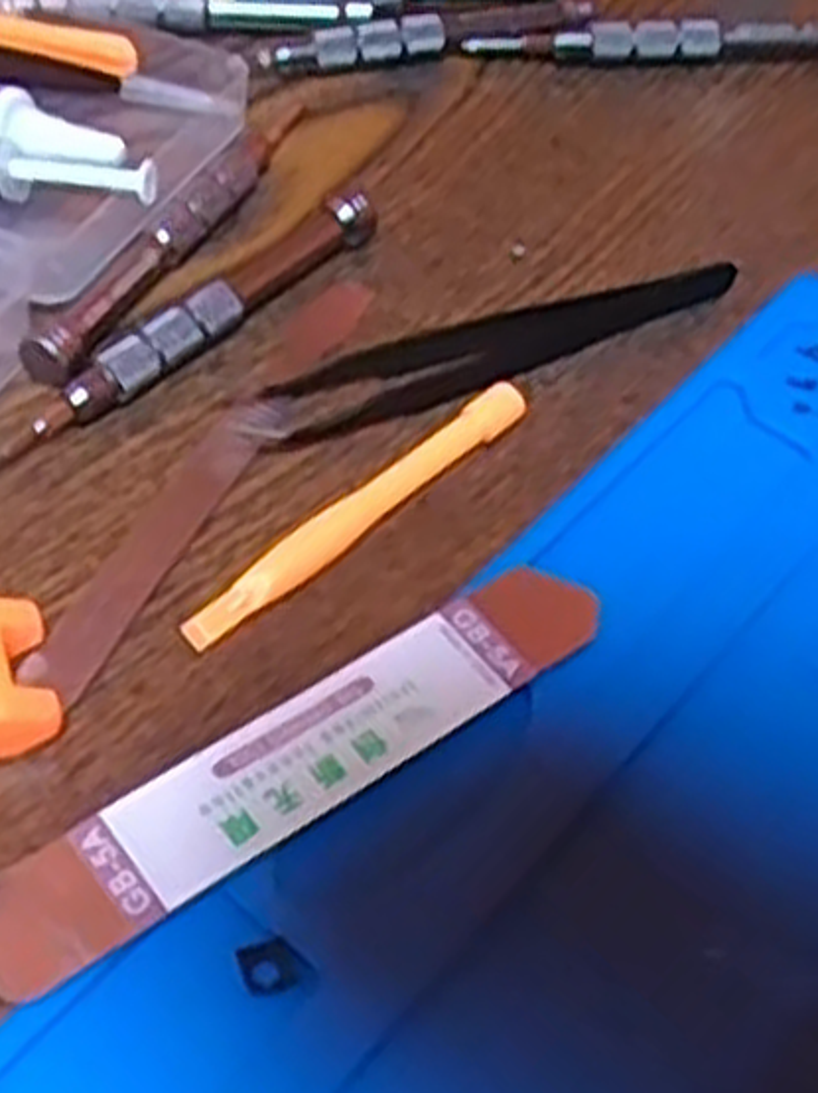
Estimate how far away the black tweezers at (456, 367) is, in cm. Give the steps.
Opposite edges: (237, 424), (736, 278)
Real span parallel to the image plane ≈ 10.7 cm
Apparent span = √((736 - 237)² + (424 - 278)²) = 520 px
Focal length ≈ 1510 px
Depth = focal length · real span / apparent span = 1510 · 10.7 / 520 = 31.1 cm
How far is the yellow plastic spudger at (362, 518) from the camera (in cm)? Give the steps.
Opposite edges: (185, 641), (519, 391)
Real span parallel to the image plane ≈ 7.7 cm
Apparent span = √((519 - 185)² + (641 - 391)²) = 417 px
Depth = focal length · real span / apparent span = 1510 · 7.7 / 417 = 27.9 cm
